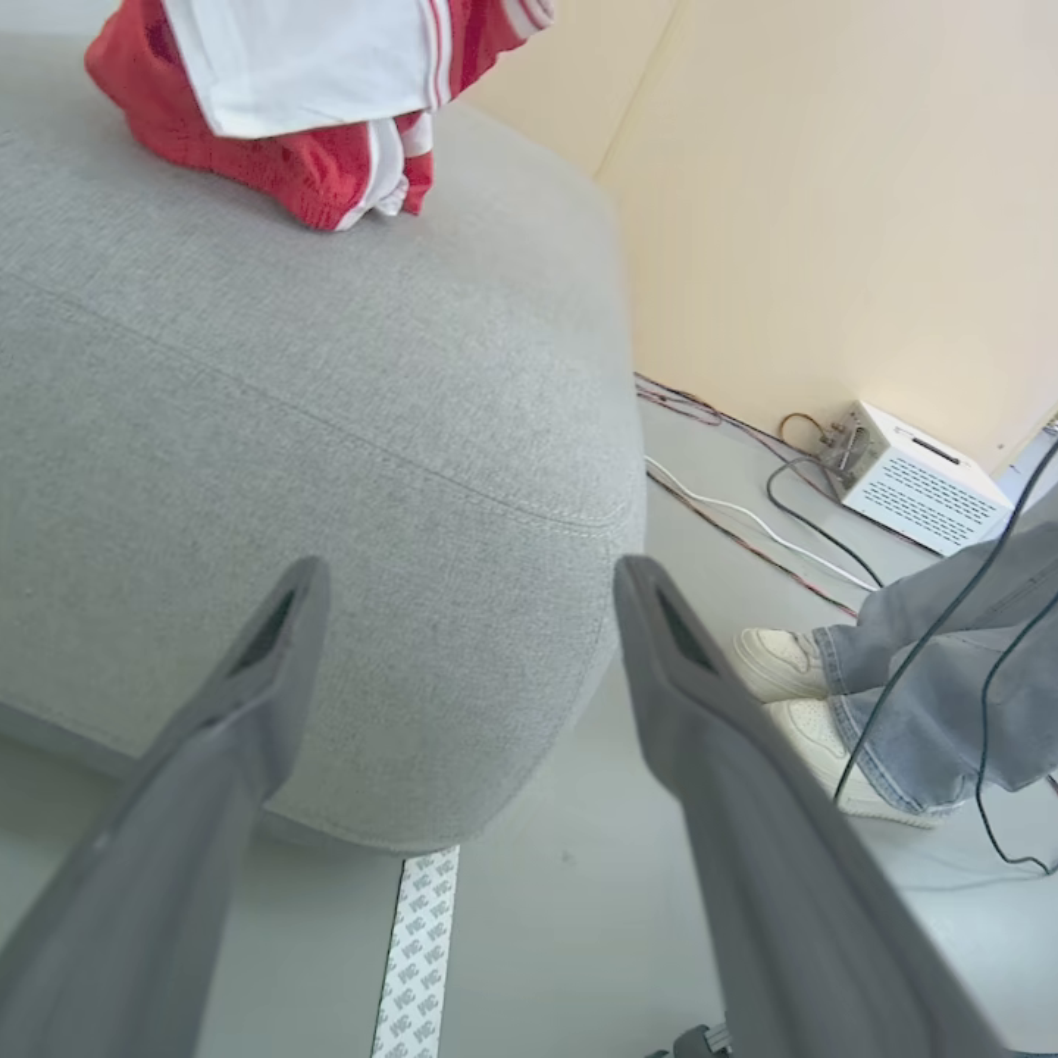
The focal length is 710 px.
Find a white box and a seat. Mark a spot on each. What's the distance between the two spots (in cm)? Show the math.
White box: pixel (908, 478), depth ≈ 142.1 cm
Seat: pixel (34, 369), depth ≈ 30.6 cm
Gap in the image plane ≈ 109.6 cm
Depth gap = 142.1 - 30.6 = 111.5 cm
Distance = √(gap in the image plane² + depth gap²) = √(109.6² + 111.5²) = 156.3 cm
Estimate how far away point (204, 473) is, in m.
0.319
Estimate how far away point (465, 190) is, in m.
0.574
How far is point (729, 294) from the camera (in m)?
1.471
